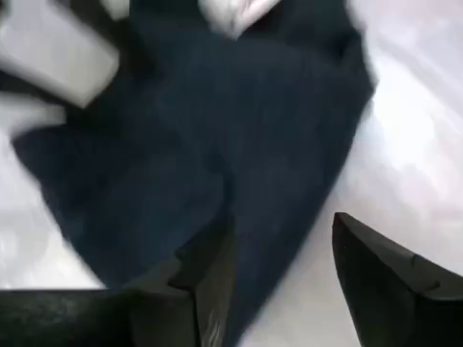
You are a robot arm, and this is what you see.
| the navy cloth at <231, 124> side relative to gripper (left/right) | left |
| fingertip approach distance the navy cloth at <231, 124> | 89mm |
